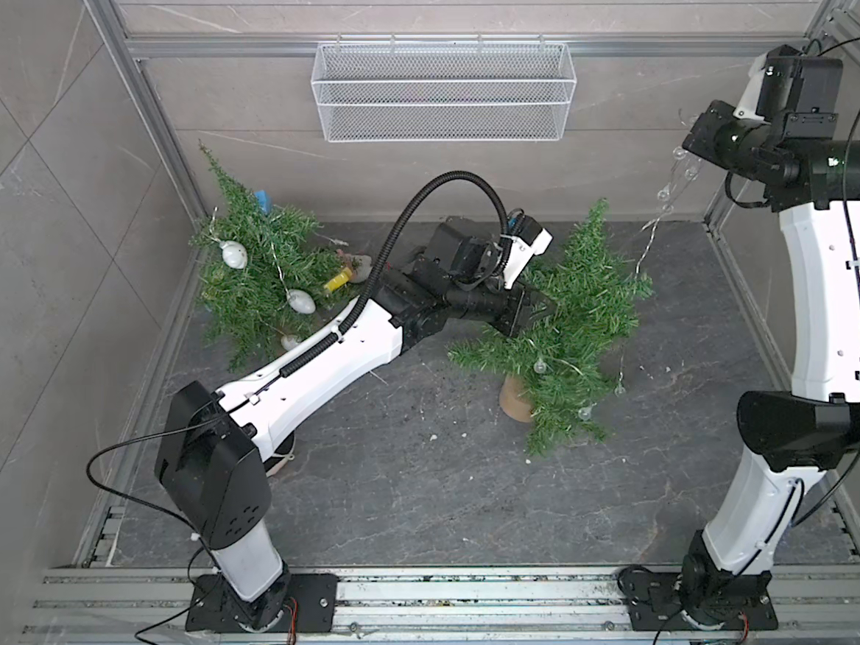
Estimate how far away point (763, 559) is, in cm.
62.1
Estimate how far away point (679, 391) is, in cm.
96.7
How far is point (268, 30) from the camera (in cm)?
92.5
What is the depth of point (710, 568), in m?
0.654
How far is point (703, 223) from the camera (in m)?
1.262
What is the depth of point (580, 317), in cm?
74.7
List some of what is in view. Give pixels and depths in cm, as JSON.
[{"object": "white wire mesh basket", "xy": [374, 102], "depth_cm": 89.9}]
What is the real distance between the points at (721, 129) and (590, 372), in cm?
33.7
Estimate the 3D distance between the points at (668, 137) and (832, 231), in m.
0.670
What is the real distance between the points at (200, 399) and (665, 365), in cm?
83.2
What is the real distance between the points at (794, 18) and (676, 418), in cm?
72.0
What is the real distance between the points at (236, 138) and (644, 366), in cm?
91.8
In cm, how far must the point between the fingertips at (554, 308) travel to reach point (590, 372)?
9.8
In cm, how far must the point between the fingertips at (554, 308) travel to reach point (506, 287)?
10.4
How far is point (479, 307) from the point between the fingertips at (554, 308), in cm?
14.0
